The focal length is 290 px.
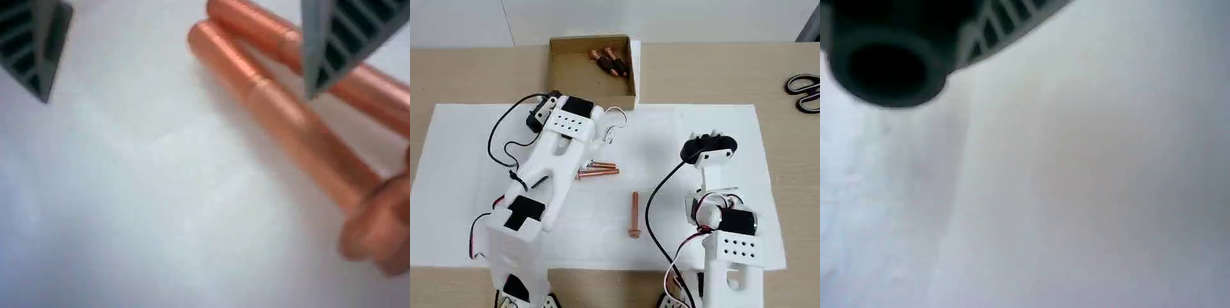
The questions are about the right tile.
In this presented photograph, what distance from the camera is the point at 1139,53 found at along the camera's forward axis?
18.3 cm

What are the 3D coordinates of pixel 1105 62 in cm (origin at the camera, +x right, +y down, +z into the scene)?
(5.3, -5.4, 18.3)

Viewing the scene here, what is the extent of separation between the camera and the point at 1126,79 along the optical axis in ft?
0.601

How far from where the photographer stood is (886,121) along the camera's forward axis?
175 mm

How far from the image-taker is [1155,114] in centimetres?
18.5

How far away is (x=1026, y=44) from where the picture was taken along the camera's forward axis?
7.05 inches

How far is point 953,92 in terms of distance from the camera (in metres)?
0.177

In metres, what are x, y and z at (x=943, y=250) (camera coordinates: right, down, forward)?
(-0.048, 0.061, 0.178)

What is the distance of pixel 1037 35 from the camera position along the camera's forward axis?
0.589ft

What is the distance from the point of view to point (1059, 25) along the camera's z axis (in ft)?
0.591

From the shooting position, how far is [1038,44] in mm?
180
